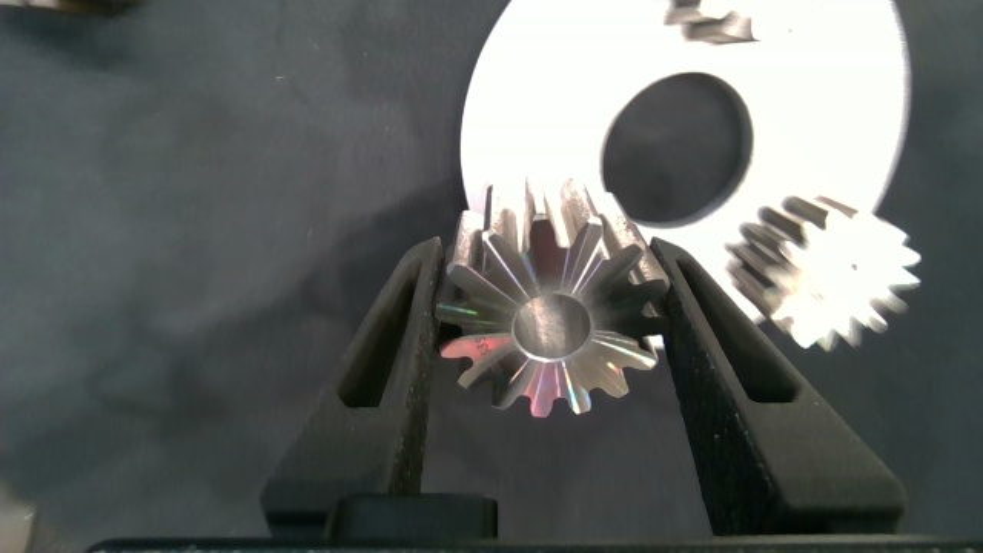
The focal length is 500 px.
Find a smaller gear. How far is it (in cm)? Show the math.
Position in the image: (824, 260)
Opposite edges: (773, 319), (875, 217)
Apparent size = √((875 − 773)² + (319 − 217)²) = 144 px
Physical size ≈ 3.8 cm
Depth = focal length × physical size ÷ apparent size = 500 × 3.8 ÷ 144 = 13.2 cm
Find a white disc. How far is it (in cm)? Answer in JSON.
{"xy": [578, 52], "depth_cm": 14.4}
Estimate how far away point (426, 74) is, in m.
0.15
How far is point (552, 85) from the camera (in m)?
0.15
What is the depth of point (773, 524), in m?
0.06
